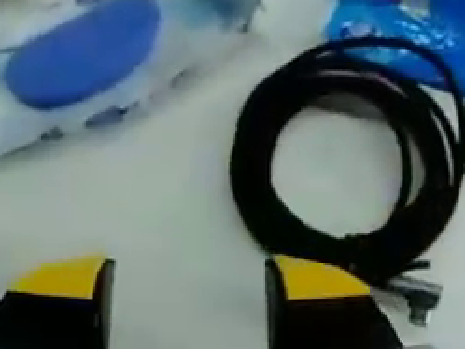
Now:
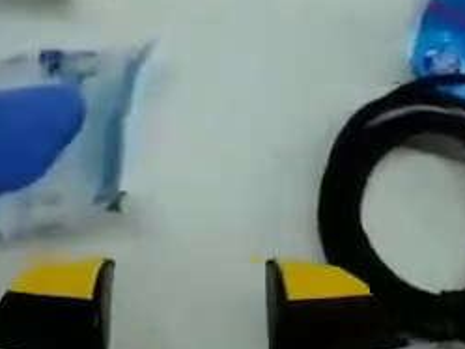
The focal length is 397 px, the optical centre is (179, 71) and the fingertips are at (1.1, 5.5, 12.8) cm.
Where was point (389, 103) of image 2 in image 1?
[299, 68]
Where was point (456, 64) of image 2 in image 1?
[371, 32]
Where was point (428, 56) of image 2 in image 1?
[344, 27]
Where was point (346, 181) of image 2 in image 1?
[256, 142]
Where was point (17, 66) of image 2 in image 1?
out of view
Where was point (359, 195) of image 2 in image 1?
[270, 153]
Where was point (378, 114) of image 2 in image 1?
[287, 78]
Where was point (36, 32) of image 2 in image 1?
out of view
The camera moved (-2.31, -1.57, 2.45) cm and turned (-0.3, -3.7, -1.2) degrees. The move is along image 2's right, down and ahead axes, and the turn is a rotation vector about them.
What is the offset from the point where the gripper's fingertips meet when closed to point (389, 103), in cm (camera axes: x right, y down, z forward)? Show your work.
Match in image 1: (299, 68)
Lens distortion: too large to triangulate
Depth ≈ 16.1 cm
Right of the camera ≈ 9.5 cm
Down from the camera ≈ 1.5 cm
From the fingertips = (right, down, depth) - fingertips = (9.5, 1.5, 16.1) - (1.1, 5.5, 12.8) = (8.4, -4.0, 3.3) cm
Between the fingers? no
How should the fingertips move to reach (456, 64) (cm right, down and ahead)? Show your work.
Match in image 1: (371, 32)
Lens distortion: too large to triangulate
Depth ≈ 16.4 cm
Right of the camera ≈ 13.9 cm
Down from the camera ≈ -0.3 cm
From the fingertips = (right, down, depth) - fingertips = (13.9, -0.3, 16.4) - (1.1, 5.5, 12.8) = (12.8, -5.8, 3.6) cm
Between the fingers? no
